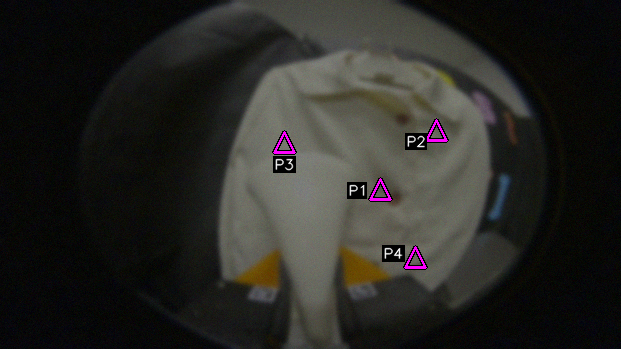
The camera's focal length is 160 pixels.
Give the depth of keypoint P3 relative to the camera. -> 0.184m
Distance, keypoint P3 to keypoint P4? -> 0.233m
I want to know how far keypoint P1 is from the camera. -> 0.151m
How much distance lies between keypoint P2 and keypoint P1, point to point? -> 0.108m
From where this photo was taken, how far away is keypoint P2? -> 0.130m
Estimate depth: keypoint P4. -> 0.138m
